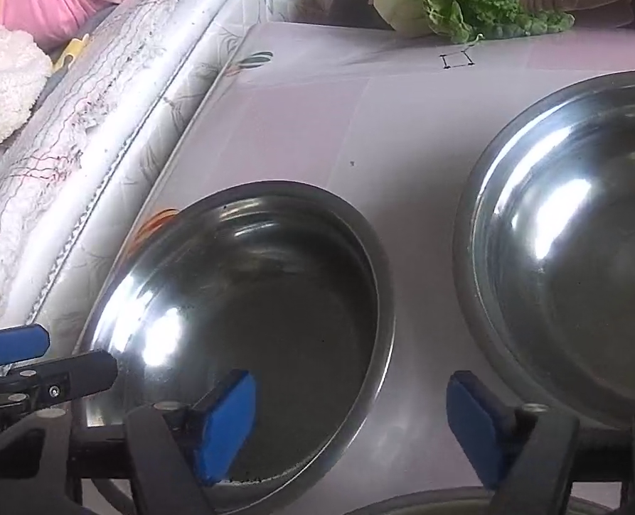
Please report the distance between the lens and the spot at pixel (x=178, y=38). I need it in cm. 51.4 cm.
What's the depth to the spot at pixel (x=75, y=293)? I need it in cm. 45.0 cm.
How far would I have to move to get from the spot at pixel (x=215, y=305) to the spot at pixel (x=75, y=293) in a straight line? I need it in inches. 9.8 in.
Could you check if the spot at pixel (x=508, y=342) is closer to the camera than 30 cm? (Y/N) Y.
